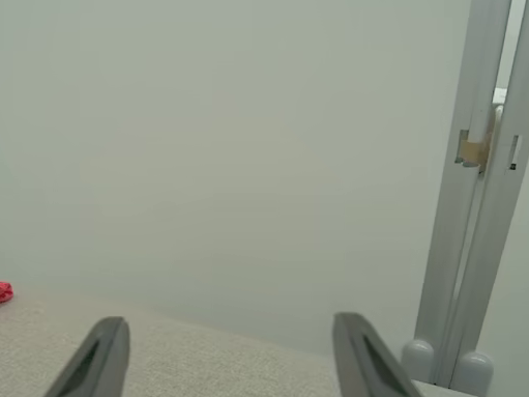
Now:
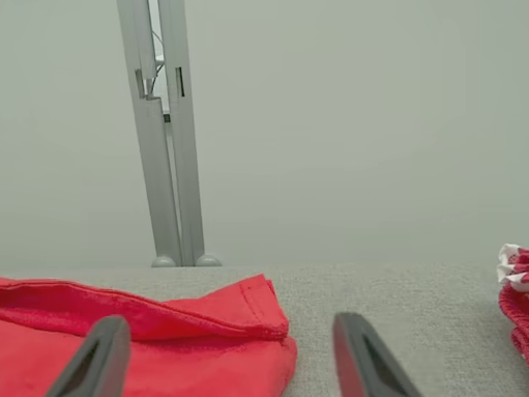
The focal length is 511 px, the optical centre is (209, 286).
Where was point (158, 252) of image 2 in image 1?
[417, 335]
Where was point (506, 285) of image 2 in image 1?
out of view
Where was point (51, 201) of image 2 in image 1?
[309, 251]
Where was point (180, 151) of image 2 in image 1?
[485, 231]
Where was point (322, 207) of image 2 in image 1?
out of view
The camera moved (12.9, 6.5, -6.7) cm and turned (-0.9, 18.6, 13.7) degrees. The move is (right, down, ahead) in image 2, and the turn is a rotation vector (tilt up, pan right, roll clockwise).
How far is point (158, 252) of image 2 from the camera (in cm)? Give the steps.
Match in image 1: (417, 335)
Lens distortion: small
With the camera's turn undone = (417, 335) rotated by (0.9, -18.6, -13.7) degrees = (246, 296)
Parallax in x = 246 − 158 = 88 px
Pixels from centre = 246 − 209 = 37 px
Depth = (focal length × move right − pixels from centre × move ahead) ÷ parallax = (511 × 12.9 − 37 × (-6.7)) ÷ 88 = (6591.9 − (-247.9)) ÷ 88 = 6839.8 ÷ 88 = 77.7 cm
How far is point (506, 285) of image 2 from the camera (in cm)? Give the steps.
Match in image 1: out of view, so can't triangulate
Estimated depth ≈ 30.9 cm
